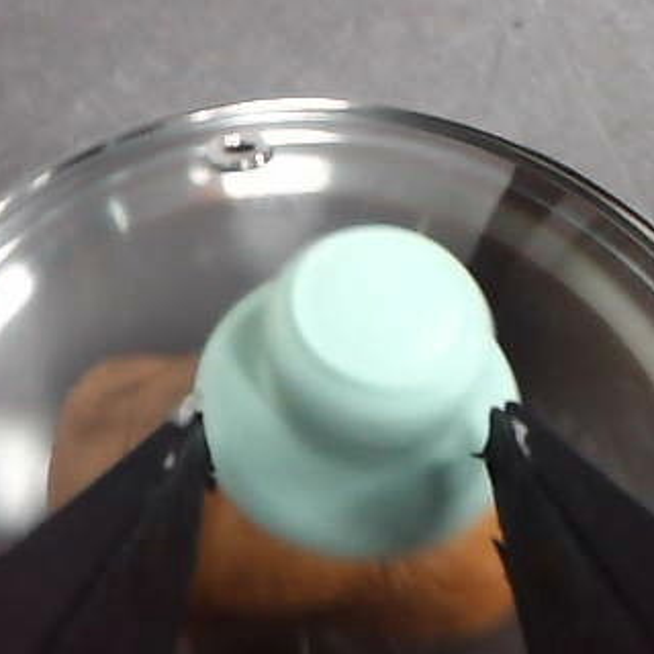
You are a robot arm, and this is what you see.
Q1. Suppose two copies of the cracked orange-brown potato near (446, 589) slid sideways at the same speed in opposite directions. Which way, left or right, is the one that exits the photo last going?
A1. Left.

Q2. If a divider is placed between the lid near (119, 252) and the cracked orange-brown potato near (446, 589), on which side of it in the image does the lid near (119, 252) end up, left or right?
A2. Left.

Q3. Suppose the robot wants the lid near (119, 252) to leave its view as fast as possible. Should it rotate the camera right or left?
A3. Right.

